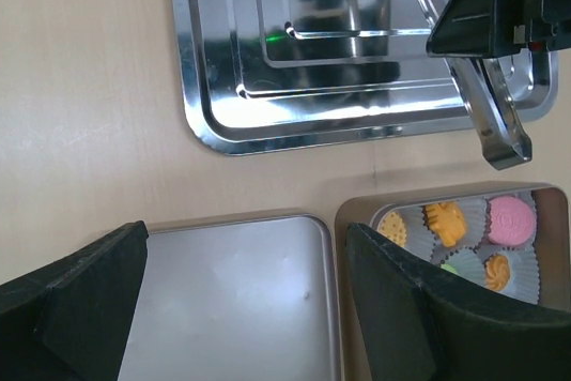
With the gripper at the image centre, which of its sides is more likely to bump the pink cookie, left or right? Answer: right
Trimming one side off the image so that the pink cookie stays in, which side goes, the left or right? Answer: left
